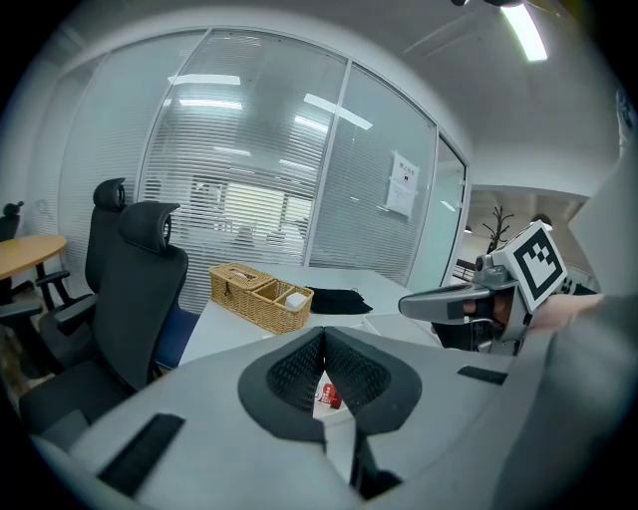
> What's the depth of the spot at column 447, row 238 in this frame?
About 156 cm
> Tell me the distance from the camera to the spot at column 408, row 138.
About 97 cm
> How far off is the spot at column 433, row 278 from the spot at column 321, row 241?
About 161 cm
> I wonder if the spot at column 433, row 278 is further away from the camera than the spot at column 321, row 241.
Yes
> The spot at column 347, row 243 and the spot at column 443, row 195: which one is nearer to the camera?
The spot at column 347, row 243
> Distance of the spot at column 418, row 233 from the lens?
About 126 cm
